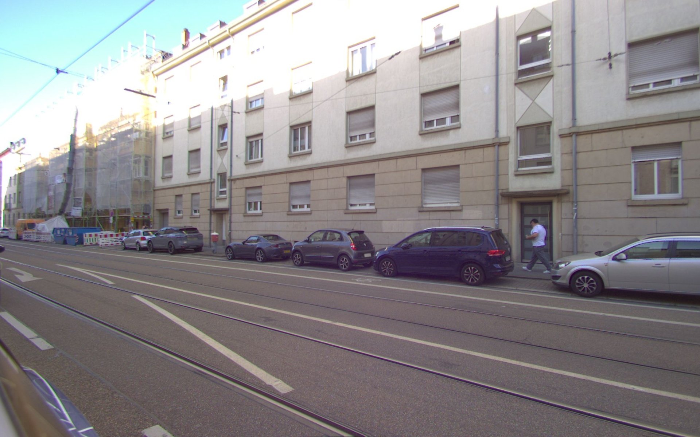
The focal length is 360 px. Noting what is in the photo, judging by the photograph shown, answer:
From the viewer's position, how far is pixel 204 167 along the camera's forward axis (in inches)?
1040

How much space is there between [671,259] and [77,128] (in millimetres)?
47988

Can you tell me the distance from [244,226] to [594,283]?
1914 centimetres

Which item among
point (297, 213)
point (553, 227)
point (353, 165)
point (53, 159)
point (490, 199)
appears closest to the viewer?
point (553, 227)

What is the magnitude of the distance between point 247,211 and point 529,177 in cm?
1666

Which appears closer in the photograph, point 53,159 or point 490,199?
point 490,199

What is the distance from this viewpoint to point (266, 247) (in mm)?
16338

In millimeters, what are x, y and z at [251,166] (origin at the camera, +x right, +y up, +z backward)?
(-5890, 3129, -23007)

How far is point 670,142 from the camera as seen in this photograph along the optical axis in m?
10.9

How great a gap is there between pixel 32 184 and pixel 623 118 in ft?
211

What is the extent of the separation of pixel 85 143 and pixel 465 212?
128 feet

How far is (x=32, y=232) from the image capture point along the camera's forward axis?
40.1m

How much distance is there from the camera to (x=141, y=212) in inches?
1289

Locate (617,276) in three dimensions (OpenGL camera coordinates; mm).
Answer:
(6234, -1324, -8313)

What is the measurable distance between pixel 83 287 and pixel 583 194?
14809 mm

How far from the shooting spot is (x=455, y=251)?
1055 cm

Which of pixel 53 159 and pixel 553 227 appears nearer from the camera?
pixel 553 227

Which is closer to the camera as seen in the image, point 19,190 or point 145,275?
point 145,275

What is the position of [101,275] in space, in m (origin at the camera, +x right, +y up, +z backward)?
(-7.55, -1.75, -11.28)

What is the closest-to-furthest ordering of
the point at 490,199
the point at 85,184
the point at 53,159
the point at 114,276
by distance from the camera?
the point at 114,276
the point at 490,199
the point at 85,184
the point at 53,159

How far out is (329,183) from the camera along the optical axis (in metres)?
18.9

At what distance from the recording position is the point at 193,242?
21676 mm

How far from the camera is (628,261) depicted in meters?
8.20
